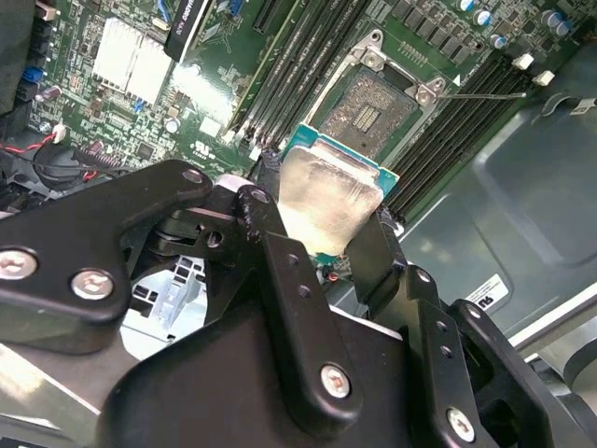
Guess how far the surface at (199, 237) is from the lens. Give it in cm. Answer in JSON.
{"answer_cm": 10.4}

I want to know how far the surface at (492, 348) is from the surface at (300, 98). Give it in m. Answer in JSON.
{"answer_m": 0.212}

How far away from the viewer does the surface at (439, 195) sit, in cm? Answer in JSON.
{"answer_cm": 30.6}

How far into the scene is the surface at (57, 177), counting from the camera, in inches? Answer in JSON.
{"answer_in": 11.4}

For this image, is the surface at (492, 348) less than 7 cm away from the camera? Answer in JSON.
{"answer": false}

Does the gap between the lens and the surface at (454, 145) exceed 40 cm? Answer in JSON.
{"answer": false}

